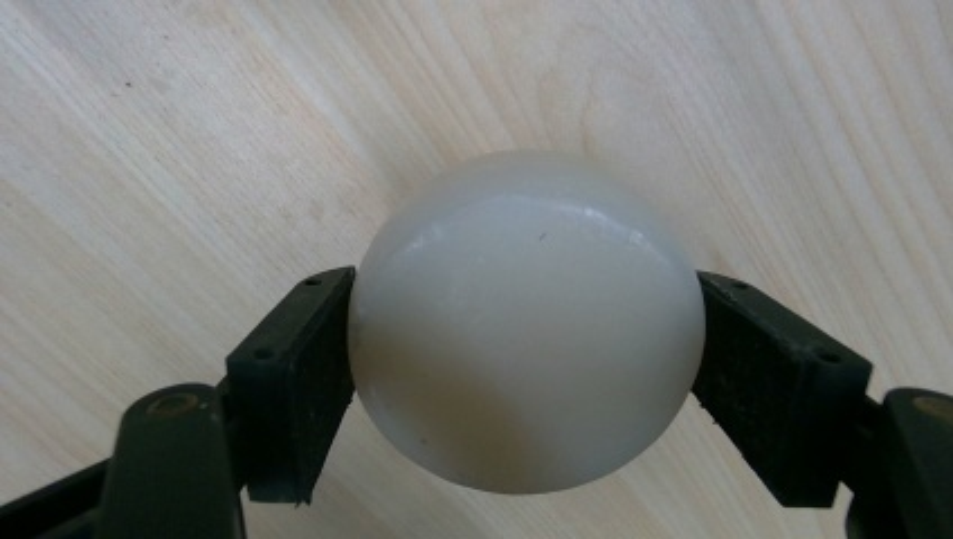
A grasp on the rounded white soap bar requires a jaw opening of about six centimetres.
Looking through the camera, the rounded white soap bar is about eight centimetres away.
